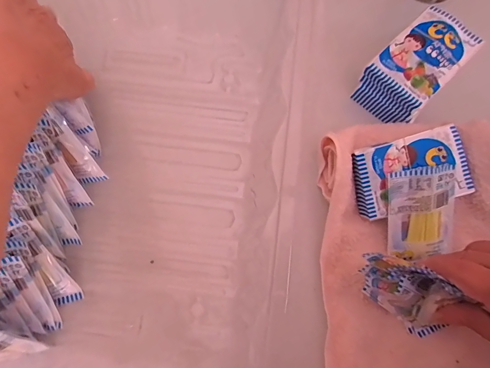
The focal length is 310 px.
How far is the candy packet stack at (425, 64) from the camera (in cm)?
33.8
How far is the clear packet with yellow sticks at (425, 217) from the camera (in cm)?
30.3
